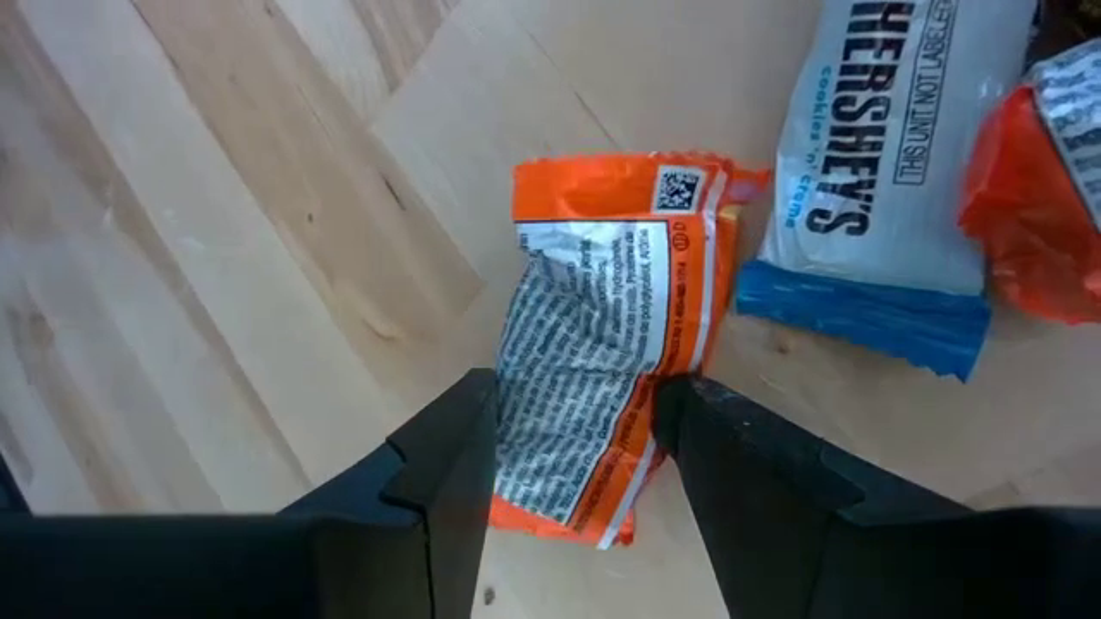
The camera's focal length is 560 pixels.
Which of the orange-wrapped candy at (592, 327) or the white-and-blue candy at (869, 164) sits with a smaller gap to the image's lower border? -> the orange-wrapped candy
If the image were rotated 90 degrees counterclockwise, would the white-and-blue candy at (869, 164) be above or below the orange-wrapped candy at (592, 327)? -> above
Is the white-and-blue candy at (869, 164) more or less of a hazard to an arm working on the left side of the view than to one on the right? -> less
